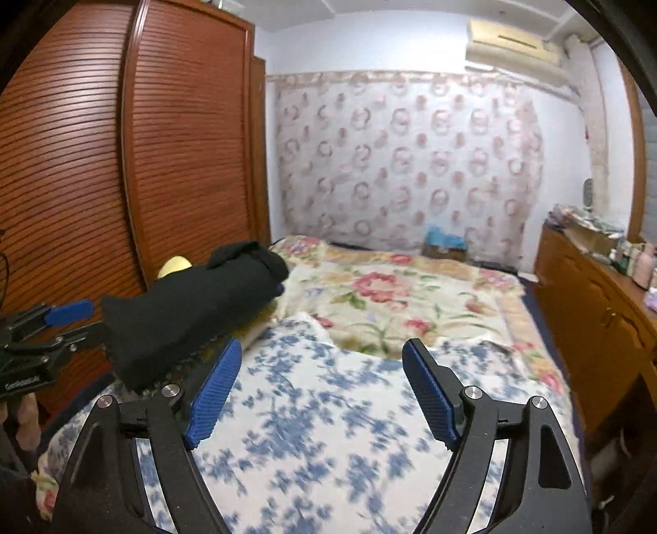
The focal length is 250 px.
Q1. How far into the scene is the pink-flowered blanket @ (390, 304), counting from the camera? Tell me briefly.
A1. Looks like 38.7 inches.

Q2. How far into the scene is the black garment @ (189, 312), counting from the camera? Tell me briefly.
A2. Looks like 11.7 inches.

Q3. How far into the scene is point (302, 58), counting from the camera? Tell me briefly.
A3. Looks like 64.5 inches.

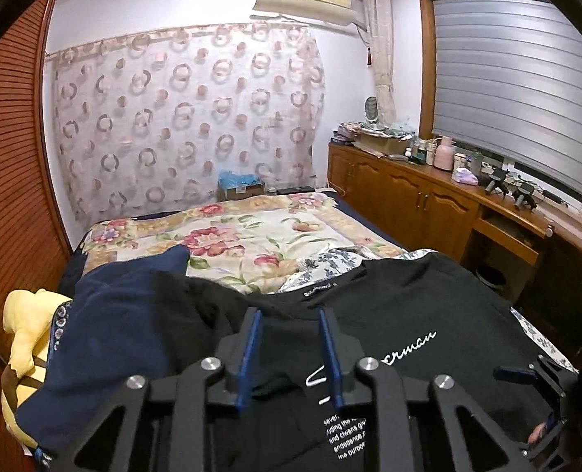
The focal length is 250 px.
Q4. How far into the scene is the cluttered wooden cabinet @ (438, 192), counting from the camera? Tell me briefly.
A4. Looks like 51.2 inches.

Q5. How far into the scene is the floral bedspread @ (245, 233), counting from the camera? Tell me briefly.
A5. Looks like 44.8 inches.

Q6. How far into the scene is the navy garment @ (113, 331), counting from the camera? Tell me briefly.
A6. Looks like 6.9 inches.

